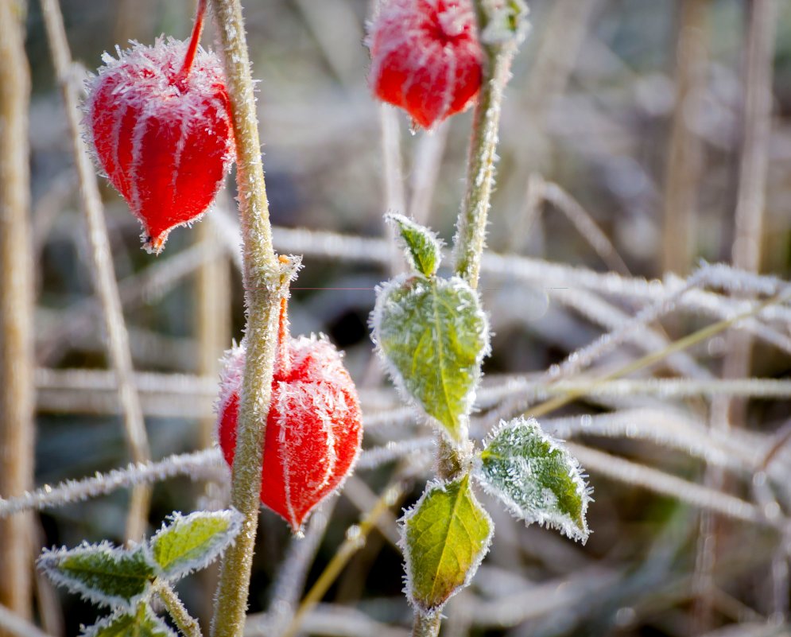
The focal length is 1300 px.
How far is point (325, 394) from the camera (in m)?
0.358
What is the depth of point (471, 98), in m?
0.335
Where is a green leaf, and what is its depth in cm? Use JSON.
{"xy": [433, 345], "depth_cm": 31.8}
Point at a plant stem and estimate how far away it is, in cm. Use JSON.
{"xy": [482, 153], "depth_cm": 33.2}
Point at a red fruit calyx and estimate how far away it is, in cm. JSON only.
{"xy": [297, 425], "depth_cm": 35.1}
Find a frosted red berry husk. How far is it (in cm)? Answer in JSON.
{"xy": [162, 130], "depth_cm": 34.1}
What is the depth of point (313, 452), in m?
0.351
